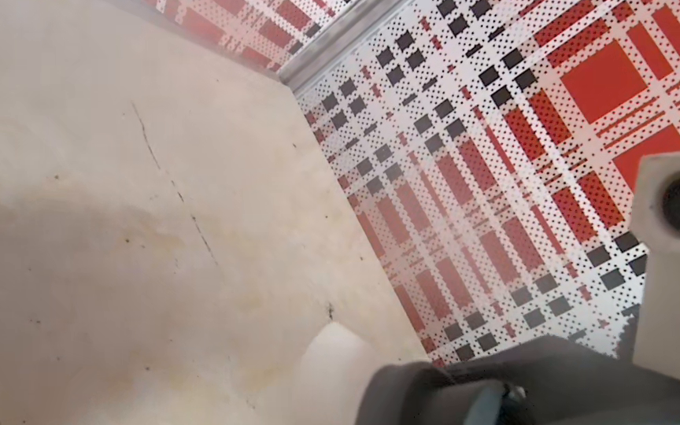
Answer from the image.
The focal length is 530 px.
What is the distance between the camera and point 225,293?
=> approximately 392 mm
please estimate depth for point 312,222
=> approximately 598 mm
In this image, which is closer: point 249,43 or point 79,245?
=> point 79,245
